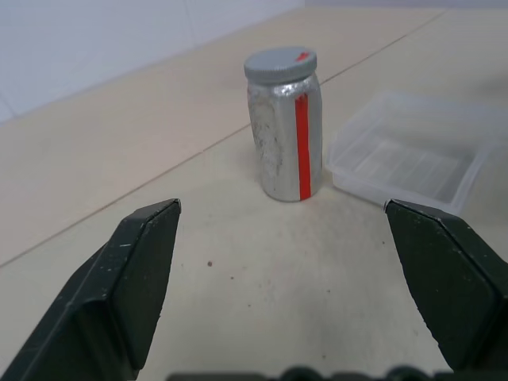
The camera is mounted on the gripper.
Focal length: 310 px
The jar length in mm?
112

I'm curious how wide the jar is. In mm, please.
50

Straight-line distance, the lid to the jar in mm?
45

